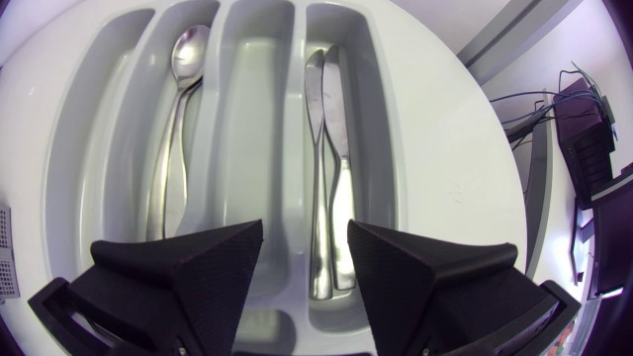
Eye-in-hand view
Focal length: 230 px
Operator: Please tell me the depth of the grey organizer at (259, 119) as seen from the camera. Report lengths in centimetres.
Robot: 18 cm.
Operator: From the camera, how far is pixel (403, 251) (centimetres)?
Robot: 6 cm.
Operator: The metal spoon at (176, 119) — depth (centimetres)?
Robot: 16 cm.
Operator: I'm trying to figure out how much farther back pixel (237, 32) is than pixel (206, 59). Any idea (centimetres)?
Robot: 3 cm.
